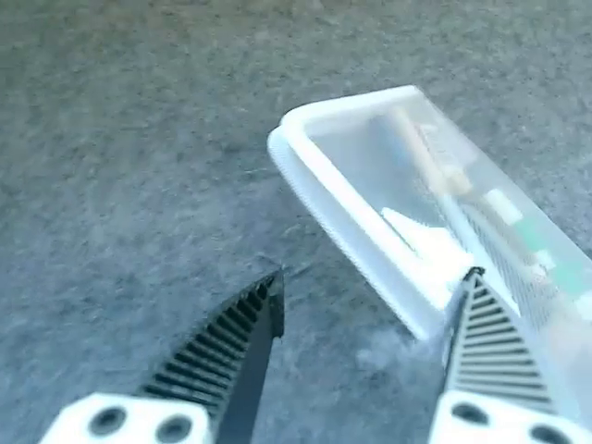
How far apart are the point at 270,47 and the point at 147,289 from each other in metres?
0.197

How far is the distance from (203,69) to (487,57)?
8.17 inches

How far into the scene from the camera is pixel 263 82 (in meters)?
0.300

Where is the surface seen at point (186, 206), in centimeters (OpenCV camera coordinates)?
(-6.8, -0.9, 25.7)

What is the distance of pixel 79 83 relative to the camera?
11.89 inches

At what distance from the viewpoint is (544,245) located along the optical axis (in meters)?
0.225

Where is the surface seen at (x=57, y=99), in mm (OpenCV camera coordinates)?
(-169, -86, 296)

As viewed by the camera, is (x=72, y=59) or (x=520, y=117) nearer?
(x=520, y=117)

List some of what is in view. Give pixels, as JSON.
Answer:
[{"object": "stationery", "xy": [443, 176]}]

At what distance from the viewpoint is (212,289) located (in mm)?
233

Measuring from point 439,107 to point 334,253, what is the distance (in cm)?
13.1

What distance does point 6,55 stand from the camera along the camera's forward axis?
12.42 inches

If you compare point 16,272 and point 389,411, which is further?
point 16,272

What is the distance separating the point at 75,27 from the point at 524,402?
1.243ft

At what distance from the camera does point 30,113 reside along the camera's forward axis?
0.291 metres

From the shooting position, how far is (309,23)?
32.5 cm

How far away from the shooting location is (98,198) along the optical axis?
0.854 feet

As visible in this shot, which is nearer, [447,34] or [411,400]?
[411,400]
